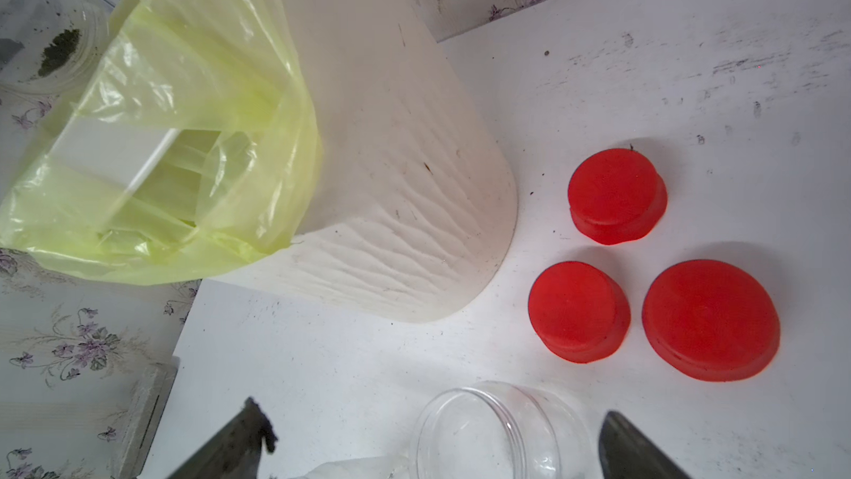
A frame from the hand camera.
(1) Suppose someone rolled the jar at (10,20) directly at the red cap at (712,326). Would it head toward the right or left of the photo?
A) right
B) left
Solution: A) right
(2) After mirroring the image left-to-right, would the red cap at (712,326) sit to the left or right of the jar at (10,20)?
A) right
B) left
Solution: B) left
